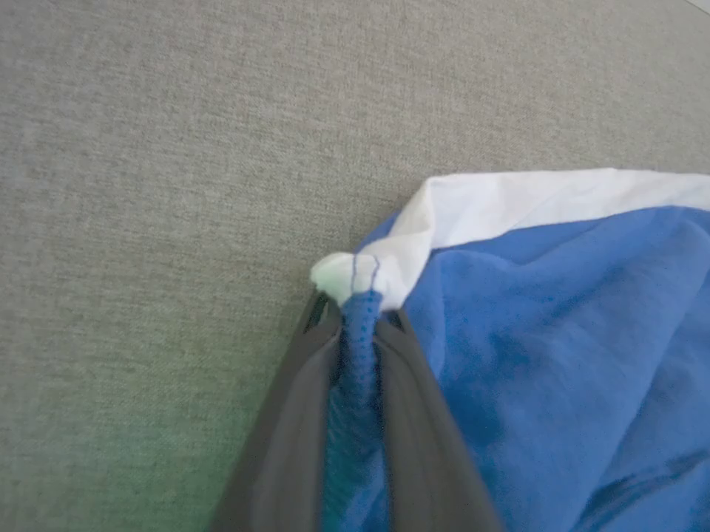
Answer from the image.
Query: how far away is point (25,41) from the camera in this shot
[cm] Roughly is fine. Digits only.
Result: 10
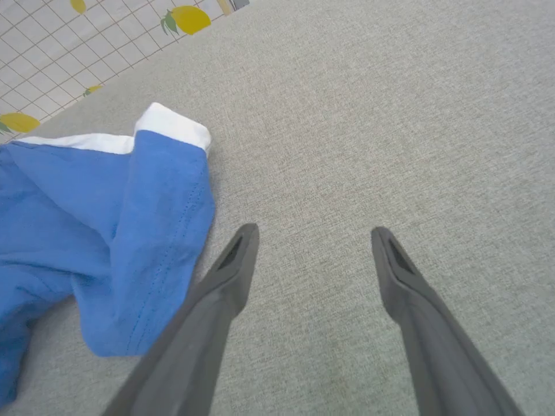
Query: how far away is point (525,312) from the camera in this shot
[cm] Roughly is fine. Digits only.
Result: 11
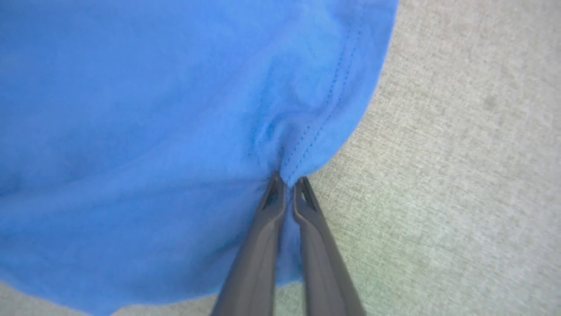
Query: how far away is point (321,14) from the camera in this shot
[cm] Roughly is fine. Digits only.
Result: 10
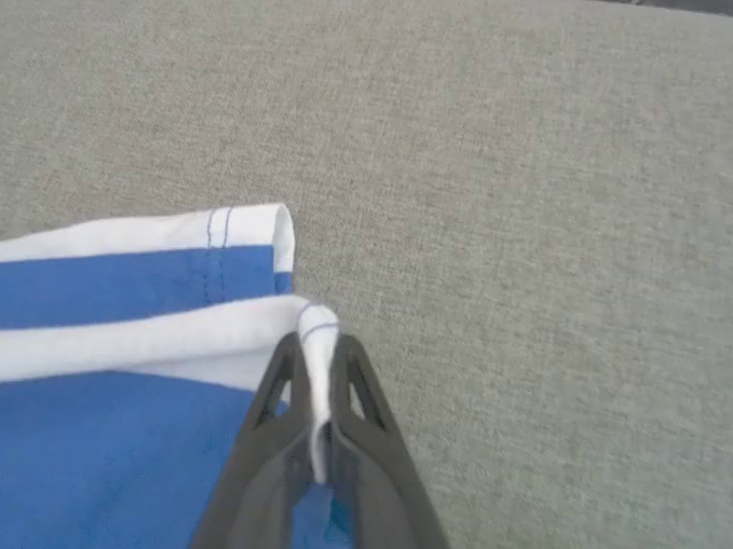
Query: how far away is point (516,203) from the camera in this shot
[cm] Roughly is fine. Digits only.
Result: 17
